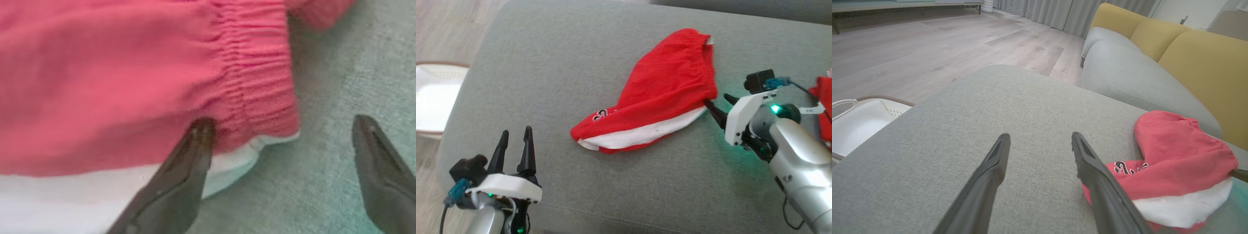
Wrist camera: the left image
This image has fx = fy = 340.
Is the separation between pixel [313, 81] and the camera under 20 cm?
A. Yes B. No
A.
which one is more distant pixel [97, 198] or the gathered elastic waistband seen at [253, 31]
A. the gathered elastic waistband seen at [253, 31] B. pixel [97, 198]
B.
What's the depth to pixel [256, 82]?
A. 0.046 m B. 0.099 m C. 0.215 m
B.
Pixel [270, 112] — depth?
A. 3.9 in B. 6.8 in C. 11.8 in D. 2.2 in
A.
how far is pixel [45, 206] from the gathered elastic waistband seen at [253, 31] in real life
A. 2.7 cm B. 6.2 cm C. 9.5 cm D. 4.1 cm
C.
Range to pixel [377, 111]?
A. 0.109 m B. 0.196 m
A.
